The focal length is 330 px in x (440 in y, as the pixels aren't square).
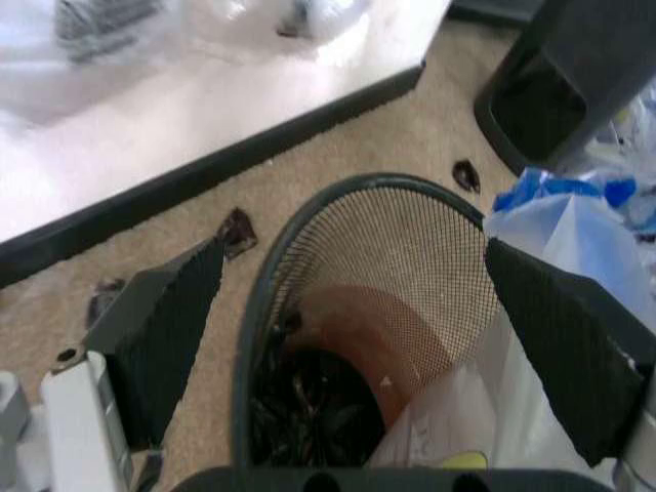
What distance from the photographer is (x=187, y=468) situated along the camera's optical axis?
362 mm

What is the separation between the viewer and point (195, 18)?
27.9cm

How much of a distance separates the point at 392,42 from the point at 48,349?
1.877 feet

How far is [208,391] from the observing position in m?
0.393

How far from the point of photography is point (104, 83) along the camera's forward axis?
0.248 metres

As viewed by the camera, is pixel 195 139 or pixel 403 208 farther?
pixel 195 139

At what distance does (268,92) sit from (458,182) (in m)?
0.418

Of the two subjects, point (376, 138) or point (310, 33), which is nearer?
point (310, 33)

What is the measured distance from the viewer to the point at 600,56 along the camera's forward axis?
577 millimetres

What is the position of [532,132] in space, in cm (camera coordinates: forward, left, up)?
(68.8, -42.7, 18.2)

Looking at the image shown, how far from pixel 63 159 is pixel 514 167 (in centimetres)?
79.3

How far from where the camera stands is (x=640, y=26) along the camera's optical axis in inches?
21.03

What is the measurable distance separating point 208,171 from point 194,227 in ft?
0.198

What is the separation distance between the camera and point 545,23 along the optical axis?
2.062ft

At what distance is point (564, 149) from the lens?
677 mm

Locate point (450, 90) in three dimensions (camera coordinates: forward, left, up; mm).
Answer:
(790, -294, 284)

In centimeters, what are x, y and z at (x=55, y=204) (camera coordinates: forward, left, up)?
(33.9, 28.0, 3.5)

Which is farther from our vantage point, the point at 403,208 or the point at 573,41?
the point at 573,41

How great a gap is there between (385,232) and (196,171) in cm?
28.3

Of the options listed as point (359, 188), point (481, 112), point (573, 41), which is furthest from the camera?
point (481, 112)

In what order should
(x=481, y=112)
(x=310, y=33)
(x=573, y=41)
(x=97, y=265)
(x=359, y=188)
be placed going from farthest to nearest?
1. (x=481, y=112)
2. (x=573, y=41)
3. (x=97, y=265)
4. (x=310, y=33)
5. (x=359, y=188)

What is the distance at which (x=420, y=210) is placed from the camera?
0.866 feet

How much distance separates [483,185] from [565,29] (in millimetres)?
245
